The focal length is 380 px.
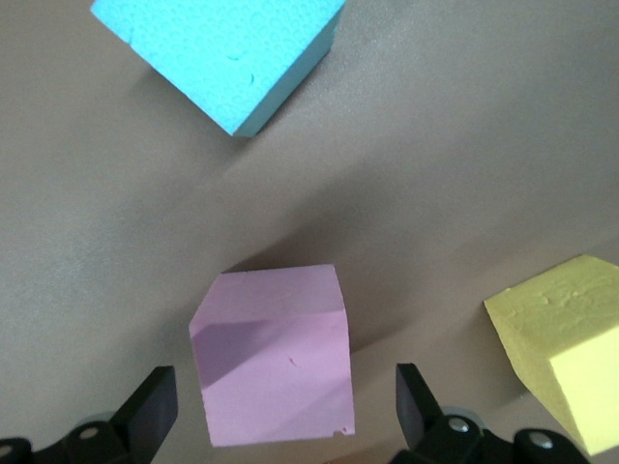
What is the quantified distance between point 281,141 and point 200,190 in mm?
49

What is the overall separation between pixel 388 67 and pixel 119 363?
0.715ft

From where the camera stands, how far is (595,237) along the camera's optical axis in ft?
0.676

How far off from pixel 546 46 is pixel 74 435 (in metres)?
0.244

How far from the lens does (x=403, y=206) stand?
0.197 m

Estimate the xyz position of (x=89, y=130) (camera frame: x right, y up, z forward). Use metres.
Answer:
(-0.109, 0.051, 0.182)

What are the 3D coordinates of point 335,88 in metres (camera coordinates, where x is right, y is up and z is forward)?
(0.011, 0.071, 0.182)

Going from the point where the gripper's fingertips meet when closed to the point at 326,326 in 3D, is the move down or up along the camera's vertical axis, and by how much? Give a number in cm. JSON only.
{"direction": "up", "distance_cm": 2.3}

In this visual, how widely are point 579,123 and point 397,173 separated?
0.097m

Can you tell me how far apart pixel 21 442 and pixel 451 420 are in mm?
117

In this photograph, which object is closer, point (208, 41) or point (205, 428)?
point (208, 41)

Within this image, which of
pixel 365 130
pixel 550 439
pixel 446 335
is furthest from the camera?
pixel 446 335

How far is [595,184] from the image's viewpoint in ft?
0.650

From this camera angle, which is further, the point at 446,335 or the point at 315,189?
the point at 446,335

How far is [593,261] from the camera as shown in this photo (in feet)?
0.649

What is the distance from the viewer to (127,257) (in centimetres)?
19.9

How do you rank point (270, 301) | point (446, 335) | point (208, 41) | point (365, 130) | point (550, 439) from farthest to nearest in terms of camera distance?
point (446, 335) → point (365, 130) → point (270, 301) → point (208, 41) → point (550, 439)

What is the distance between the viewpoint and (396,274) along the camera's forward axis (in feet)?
0.679

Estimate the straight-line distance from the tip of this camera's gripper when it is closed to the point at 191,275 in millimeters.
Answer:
76

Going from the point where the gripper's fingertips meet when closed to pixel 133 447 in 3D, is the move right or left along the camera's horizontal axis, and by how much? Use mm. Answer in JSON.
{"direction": "left", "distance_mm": 43}

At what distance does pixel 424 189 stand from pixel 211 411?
146 millimetres

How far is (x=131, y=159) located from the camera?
0.187m

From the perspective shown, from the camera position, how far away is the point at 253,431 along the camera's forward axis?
158mm

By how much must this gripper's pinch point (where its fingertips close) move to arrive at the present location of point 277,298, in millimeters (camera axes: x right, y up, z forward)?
(-4, 31, 3)

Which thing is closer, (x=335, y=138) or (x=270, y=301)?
(x=270, y=301)

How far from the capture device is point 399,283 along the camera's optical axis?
20.8cm

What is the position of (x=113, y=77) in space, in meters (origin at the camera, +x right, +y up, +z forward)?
(-0.094, 0.074, 0.177)
